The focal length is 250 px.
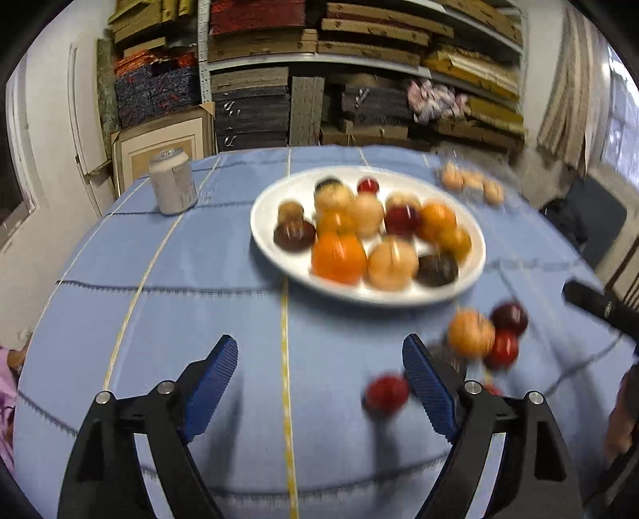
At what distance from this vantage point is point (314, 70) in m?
0.942

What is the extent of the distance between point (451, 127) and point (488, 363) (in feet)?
4.325

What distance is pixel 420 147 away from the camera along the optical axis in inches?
47.03

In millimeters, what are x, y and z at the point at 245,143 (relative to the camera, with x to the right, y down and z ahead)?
(-402, -681, 1139)

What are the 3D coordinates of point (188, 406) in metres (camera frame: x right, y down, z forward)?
(-0.044, 0.045, 0.064)

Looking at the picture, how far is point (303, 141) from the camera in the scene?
3.877 ft

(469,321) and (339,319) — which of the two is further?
(339,319)

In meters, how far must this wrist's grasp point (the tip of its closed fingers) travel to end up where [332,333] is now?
0.058

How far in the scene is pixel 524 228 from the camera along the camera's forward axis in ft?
1.075

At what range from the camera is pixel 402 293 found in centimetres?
20.4

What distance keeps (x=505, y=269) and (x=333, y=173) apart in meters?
0.272

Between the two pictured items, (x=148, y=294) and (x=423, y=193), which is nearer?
(x=148, y=294)

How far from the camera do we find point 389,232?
0.251 m

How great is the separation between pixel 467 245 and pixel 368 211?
0.358 ft

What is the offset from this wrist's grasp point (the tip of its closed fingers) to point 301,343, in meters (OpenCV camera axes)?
(-0.014, 0.019, 0.049)

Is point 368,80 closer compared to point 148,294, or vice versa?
point 148,294

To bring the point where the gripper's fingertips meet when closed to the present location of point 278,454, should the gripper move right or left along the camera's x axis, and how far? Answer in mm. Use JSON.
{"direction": "left", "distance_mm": 26}

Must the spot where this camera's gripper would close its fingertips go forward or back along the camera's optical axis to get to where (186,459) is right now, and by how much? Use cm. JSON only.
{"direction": "back", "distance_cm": 8.8}

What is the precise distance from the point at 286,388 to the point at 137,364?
128 millimetres

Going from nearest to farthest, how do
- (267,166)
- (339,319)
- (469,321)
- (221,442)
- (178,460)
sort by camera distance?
(178,460)
(221,442)
(469,321)
(339,319)
(267,166)

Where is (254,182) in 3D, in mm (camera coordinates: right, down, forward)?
(-111, -149, 381)

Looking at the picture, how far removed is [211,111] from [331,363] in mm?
1262

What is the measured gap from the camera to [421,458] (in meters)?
0.116

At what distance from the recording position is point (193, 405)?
6.6 centimetres

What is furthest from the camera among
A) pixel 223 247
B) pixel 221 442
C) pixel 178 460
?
pixel 223 247

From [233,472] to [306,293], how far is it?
0.512 feet

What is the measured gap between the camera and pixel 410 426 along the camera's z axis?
0.133 metres
